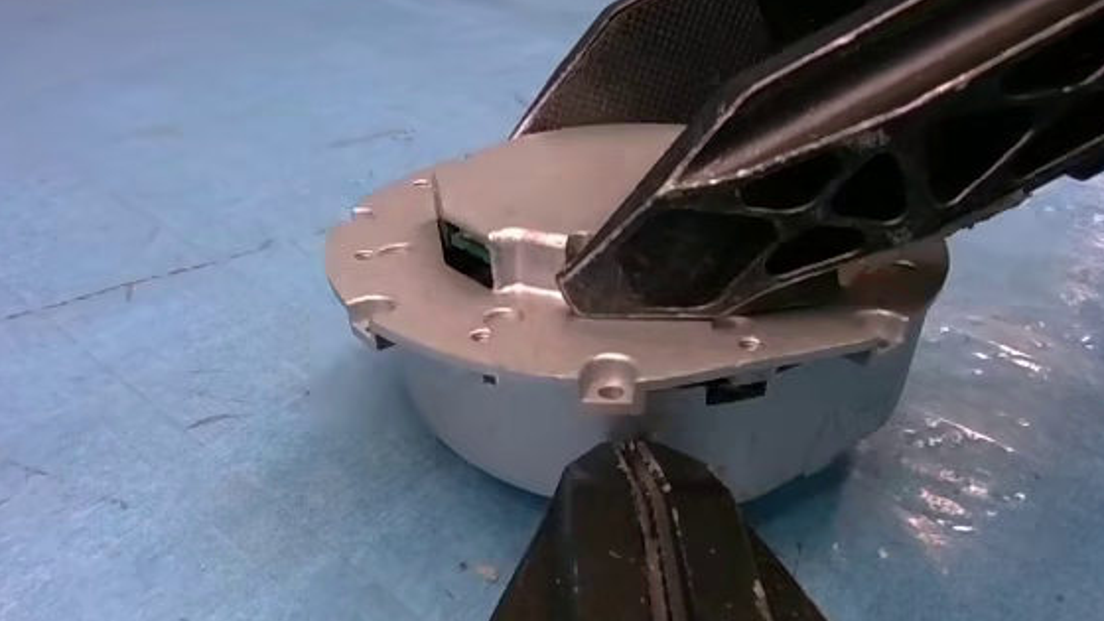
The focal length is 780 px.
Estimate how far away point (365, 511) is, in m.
0.125
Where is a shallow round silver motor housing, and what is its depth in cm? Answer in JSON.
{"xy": [519, 381], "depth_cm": 9.5}
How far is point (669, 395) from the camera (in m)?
0.097
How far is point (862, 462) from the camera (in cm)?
13.9
